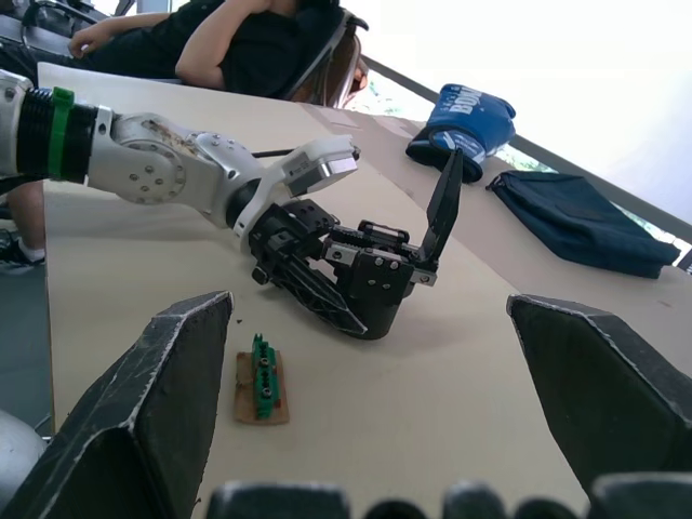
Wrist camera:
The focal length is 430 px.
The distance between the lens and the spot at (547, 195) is 66.2 cm.
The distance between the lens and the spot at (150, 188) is 29.7 cm.
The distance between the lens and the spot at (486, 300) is 39.6 cm.
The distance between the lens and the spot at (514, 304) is 10.3 cm.
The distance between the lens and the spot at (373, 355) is 29.2 cm.
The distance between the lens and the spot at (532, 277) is 46.8 cm.
